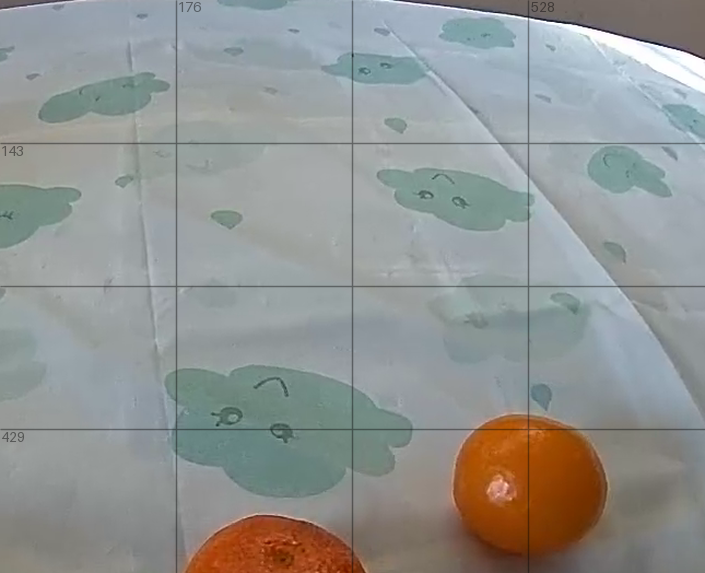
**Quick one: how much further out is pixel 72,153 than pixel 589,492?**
Around 11.9 cm deeper.

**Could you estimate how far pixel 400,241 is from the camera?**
Pixel 400,241 sits about 25.3 cm away.

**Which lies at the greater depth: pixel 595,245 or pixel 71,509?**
That's pixel 595,245.

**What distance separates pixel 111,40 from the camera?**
36.9 cm or so.

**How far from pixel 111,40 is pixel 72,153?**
13.7 cm

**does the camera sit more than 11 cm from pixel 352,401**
Yes

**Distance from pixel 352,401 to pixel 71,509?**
Somewhere around 8.3 cm.

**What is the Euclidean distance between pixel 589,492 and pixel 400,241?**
Estimated: 12.7 cm.

